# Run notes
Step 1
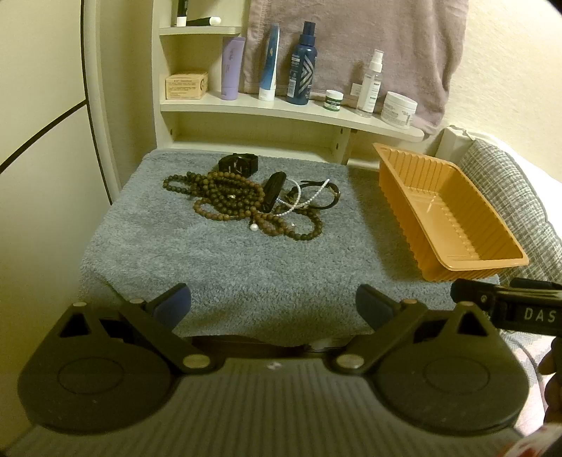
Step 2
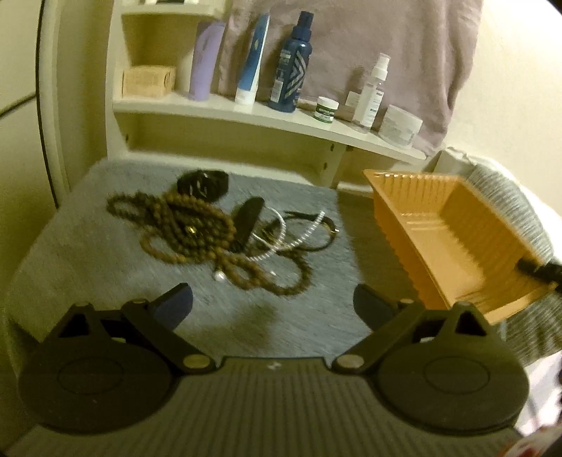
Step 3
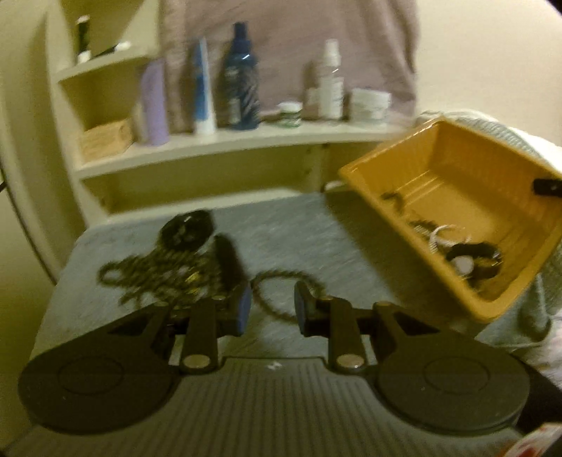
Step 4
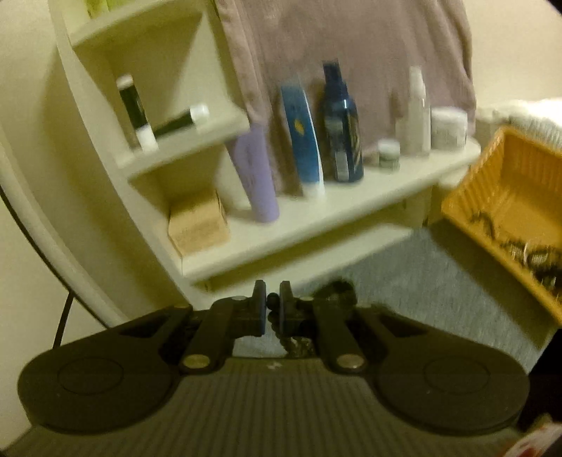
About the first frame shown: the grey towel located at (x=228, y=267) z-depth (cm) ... 27.1
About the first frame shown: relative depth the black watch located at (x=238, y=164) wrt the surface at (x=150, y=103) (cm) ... -8.3
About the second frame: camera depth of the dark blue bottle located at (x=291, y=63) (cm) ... 30.0
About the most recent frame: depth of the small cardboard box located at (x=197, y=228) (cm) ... 26.6
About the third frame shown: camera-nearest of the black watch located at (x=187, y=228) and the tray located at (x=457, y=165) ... black watch
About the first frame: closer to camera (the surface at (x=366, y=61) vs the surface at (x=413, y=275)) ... surface at (x=413, y=275)
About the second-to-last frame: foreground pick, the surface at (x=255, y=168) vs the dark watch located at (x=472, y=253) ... dark watch located at (x=472, y=253)
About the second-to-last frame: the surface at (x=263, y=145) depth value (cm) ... 30.9
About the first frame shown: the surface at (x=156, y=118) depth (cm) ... 37.9
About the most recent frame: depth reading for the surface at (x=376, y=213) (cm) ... 40.8
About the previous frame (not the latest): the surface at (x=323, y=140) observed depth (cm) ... 32.6
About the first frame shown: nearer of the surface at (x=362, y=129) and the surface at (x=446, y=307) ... surface at (x=446, y=307)
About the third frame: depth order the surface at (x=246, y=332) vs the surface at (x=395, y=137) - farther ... surface at (x=395, y=137)
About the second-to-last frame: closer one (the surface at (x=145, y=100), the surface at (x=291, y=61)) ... surface at (x=145, y=100)
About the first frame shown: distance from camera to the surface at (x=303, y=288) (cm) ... 26.4
